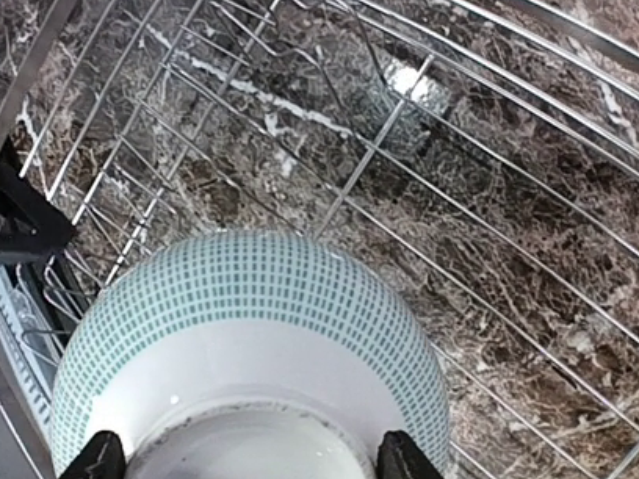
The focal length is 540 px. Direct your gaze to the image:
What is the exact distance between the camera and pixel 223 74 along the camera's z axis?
0.35 m

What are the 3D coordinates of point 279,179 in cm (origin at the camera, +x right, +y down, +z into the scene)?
(-2.4, -3.7, 32.4)

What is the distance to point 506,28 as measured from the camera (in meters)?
0.27

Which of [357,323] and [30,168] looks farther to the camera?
[30,168]

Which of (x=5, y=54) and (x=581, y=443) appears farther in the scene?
(x=5, y=54)

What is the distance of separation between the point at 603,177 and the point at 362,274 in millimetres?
181

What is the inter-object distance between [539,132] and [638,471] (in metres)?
0.18

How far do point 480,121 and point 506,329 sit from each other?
0.11 metres

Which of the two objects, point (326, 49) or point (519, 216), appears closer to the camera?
point (519, 216)

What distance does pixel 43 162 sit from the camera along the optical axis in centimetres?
43.6

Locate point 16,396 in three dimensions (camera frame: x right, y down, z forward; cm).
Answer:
(-27.3, 15.2, 42.6)

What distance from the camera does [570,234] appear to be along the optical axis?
248mm

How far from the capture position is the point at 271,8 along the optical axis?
338 mm

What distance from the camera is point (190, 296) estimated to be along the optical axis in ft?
0.36

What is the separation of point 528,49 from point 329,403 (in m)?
0.24

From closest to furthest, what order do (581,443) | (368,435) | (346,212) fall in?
(368,435) < (581,443) < (346,212)

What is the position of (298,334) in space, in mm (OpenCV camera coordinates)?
(-4, 19, 107)

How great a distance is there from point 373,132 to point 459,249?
3.24 inches

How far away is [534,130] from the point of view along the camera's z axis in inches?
10.19

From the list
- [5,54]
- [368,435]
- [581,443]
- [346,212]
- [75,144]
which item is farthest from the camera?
[5,54]

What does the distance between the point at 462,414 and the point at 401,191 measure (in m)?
0.12

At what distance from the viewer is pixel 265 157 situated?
1.083ft

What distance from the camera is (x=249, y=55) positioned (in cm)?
34.2
